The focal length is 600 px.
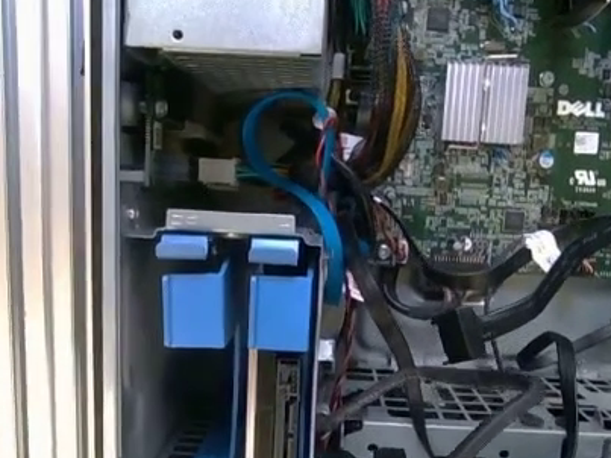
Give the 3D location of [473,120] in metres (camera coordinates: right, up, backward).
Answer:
(0.090, 0.057, -0.326)

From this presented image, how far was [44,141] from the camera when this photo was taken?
366 millimetres

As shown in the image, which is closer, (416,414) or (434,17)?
(416,414)

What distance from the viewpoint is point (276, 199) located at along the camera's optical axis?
10.46 inches

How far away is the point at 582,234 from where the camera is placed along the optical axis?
0.33 metres

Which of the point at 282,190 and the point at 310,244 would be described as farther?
the point at 282,190

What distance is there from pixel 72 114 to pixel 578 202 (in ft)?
0.98

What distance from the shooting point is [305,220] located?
24.9 centimetres

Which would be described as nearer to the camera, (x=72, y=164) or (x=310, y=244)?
(x=310, y=244)

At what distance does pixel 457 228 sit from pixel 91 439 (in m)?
0.27

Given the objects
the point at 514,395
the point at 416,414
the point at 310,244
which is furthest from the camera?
the point at 514,395

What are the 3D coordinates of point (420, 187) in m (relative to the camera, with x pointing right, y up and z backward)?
(0.064, 0.023, -0.336)

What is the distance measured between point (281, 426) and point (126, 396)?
6.0cm

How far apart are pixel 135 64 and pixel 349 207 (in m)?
0.11

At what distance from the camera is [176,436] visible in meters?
0.29

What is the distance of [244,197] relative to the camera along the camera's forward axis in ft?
0.89

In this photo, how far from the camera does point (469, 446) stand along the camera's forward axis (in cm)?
26.2

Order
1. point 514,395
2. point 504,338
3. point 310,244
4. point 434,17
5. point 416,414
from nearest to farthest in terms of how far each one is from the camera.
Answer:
1. point 310,244
2. point 416,414
3. point 514,395
4. point 434,17
5. point 504,338

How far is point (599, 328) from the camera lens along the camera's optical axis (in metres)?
0.34

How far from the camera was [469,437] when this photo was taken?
0.27 m

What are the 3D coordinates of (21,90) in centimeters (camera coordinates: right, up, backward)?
(-16.8, 8.1, -36.4)

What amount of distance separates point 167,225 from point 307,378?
0.07 meters

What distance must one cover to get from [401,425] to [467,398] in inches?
2.24
